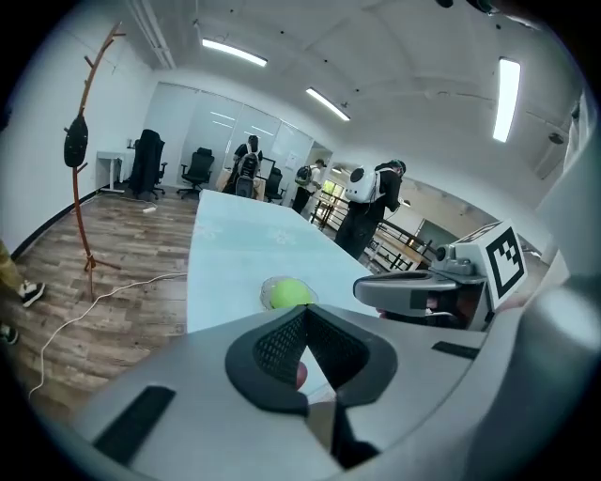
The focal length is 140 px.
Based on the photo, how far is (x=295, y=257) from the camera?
0.58m

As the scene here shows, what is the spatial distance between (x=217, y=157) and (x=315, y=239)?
3.53 metres

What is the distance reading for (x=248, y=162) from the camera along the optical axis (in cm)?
218.2

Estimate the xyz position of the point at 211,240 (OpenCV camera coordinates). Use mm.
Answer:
(-328, 3, 460)

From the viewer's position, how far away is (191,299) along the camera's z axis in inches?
9.90

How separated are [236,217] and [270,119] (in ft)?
12.63

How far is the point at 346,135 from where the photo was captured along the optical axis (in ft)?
13.43

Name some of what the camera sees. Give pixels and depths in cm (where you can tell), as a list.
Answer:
- vegetable [288,293]: 32.6 cm
- coat stand [77,202]

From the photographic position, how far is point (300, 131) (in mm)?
3632

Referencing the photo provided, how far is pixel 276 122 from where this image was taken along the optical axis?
3155 mm

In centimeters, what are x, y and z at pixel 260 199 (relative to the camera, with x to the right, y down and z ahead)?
(-97.5, -91.1, 313.0)

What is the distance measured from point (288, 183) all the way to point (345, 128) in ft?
9.35

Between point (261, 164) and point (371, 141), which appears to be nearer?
point (261, 164)

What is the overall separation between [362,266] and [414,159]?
362.1 centimetres

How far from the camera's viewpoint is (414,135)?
8.100 ft

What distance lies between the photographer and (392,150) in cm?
301.6

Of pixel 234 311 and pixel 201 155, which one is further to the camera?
pixel 201 155

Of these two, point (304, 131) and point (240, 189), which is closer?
point (240, 189)
